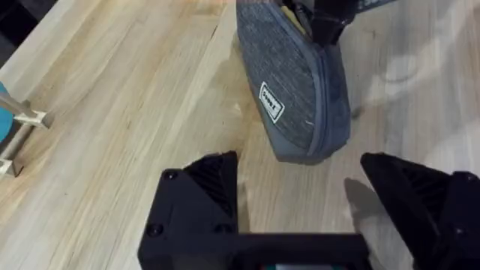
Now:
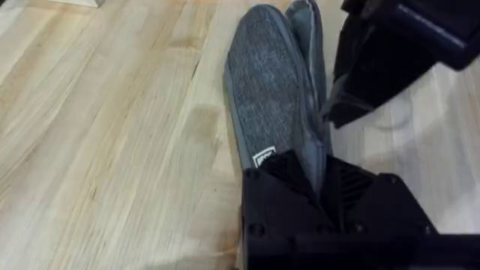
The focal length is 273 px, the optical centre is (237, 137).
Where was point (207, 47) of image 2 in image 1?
[225, 14]
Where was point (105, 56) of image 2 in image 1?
[142, 24]
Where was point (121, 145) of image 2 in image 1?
[151, 90]
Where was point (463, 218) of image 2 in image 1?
[444, 149]
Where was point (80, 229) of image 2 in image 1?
[117, 150]
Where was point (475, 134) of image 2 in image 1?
[469, 79]
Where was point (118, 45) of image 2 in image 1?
[153, 15]
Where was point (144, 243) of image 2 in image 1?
[164, 160]
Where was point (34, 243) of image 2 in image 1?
[85, 158]
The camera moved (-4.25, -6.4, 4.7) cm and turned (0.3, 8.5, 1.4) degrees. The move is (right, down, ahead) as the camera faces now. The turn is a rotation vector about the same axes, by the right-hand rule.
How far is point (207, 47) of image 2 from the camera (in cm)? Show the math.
Match in image 1: (225, 14)
Lens distortion: small
With the camera's turn undone = (225, 14) rotated by (-0.3, -8.5, -1.4) degrees = (181, 14)
Shift in y = 14 − 47 = -33 px
Pixels from centre = 14 − 137 = -123 px
Depth = (focal length × move down − pixels from centre × move ahead) ÷ shift = (273 × (-6.4) − (-123) × 4.7) ÷ (-33) = (-1747.2 − (-578.1)) ÷ (-33) = -1169.1 ÷ (-33) = 35.4 cm
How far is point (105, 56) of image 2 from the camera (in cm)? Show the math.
Match in image 1: (142, 24)
Lens distortion: small
With the camera's turn undone = (142, 24) rotated by (-0.3, -8.5, -1.4) degrees = (91, 21)
Shift in y = 21 − 56 = -35 px
Pixels from centre = 21 − 137 = -116 px
Depth = (focal length × move down − pixels from centre × move ahead) ÷ shift = (273 × (-6.4) − (-116) × 4.7) ÷ (-35) = (-1747.2 − (-545.2)) ÷ (-35) = -1202 ÷ (-35) = 34.3 cm
